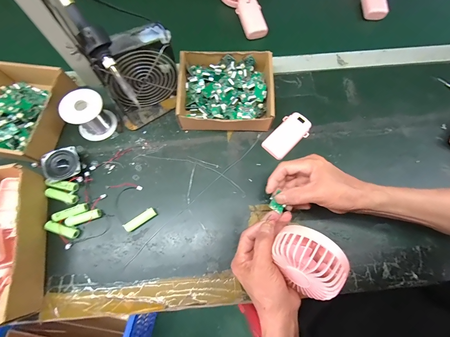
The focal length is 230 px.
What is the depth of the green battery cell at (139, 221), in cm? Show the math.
Endpoints: (125, 230), (154, 210)
Physical size ≈ 5.8 cm
Size in the image = √((154 - 125)² + (230 - 210)²) = 35 px
Distance from the camera = focal length · physical size / size in the image = 230 · 5.8 / 35 = 38.1 cm
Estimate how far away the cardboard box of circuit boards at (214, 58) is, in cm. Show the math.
Endpoints: (176, 91), (275, 91)
Physical size ≈ 18.1 cm
Size in the image = 275 - 176 = 99 px
Distance from the camera = focal length · physical size / size in the image = 230 · 18.1 / 99 = 42.1 cm
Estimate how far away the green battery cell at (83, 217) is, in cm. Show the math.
Endpoints: (64, 224), (101, 212)
Physical size ≈ 6.3 cm
Size in the image = √((101 - 64)² + (224 - 212)²) = 39 px
Distance from the camera = focal length · physical size / size in the image = 230 · 6.3 / 39 = 37.2 cm
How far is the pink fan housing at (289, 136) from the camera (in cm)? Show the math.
Endpoints: (304, 116), (270, 154)
Physical size ≈ 9.3 cm
Size in the image = √((304 - 270)² + (154 - 116)²) = 51 px
Distance from the camera = focal length · physical size / size in the image = 230 · 9.3 / 51 = 41.9 cm
